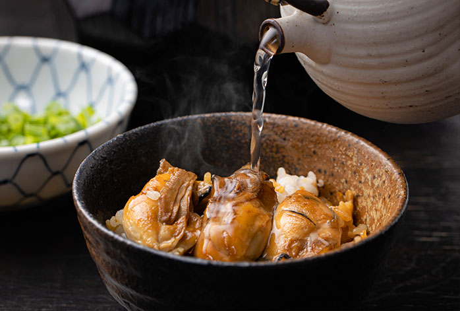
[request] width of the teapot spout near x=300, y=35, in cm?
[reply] 1.6
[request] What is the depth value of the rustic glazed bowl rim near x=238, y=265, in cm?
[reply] 25.4
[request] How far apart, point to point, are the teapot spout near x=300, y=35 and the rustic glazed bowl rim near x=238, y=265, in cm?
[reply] 9.9
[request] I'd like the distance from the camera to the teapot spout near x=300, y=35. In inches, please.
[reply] 11.8
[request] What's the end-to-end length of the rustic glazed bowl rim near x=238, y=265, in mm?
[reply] 119
